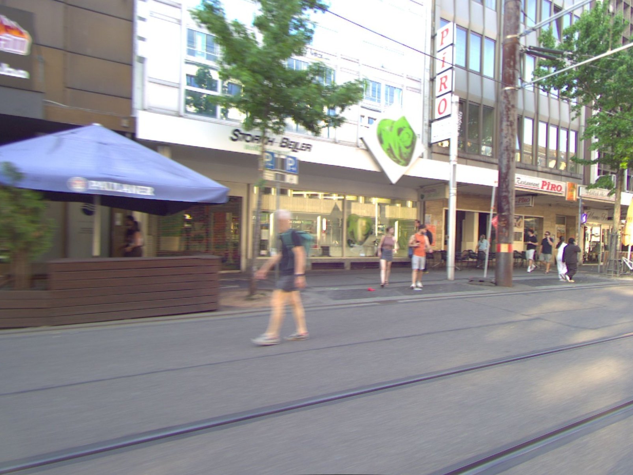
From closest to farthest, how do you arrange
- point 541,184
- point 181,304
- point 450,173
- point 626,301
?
1. point 181,304
2. point 626,301
3. point 450,173
4. point 541,184

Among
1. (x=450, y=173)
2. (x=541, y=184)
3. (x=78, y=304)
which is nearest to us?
(x=78, y=304)

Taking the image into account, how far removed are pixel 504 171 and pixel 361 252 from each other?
5.99 meters

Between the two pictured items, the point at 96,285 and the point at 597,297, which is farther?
the point at 597,297

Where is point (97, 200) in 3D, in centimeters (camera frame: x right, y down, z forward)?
(-538, -87, 1004)

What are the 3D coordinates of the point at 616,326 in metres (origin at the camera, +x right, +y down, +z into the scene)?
(5.41, 1.55, 6.64)

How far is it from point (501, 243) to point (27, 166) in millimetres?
11494

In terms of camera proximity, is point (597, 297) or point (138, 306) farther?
point (597, 297)

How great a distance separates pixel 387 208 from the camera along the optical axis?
661 inches

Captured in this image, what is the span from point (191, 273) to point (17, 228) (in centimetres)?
248

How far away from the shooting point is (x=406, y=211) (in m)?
16.8

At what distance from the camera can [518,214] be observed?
63.4 ft

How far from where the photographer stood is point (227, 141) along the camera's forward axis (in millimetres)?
9982

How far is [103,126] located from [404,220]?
1201cm

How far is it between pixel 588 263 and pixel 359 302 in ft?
59.7

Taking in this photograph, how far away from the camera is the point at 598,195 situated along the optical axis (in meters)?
17.6

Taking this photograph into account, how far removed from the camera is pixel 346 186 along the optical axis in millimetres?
14808

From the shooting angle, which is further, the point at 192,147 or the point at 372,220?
the point at 372,220

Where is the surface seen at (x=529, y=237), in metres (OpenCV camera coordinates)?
(9.48, 0.00, 16.65)

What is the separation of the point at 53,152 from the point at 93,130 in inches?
53.2

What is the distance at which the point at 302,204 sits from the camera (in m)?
15.0

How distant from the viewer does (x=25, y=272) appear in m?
6.33

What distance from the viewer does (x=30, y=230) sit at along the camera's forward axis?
20.0 ft
